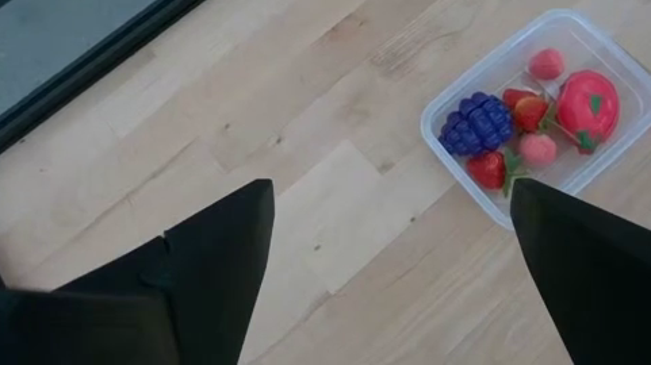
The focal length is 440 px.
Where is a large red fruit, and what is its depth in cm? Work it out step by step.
Position in the image: (589, 103)
Opposite edges: (568, 79), (609, 135)
Apparent size = √((609 − 568)² + (135 − 79)²) = 69 px
True size ≈ 5.5 cm
Distance = focal length × true size / apparent size = 440 × 5.5 / 69 = 35.1 cm
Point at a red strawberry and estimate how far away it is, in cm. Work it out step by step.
Position in the image: (532, 107)
Opposite edges: (520, 129), (537, 96)
Apparent size = √((537 − 520)² + (129 − 96)²) = 37 px
True size ≈ 2.9 cm
Distance = focal length × true size / apparent size = 440 × 2.9 / 37 = 34.5 cm
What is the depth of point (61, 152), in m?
0.41
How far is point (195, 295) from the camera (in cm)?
6.6
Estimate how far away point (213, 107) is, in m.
0.41
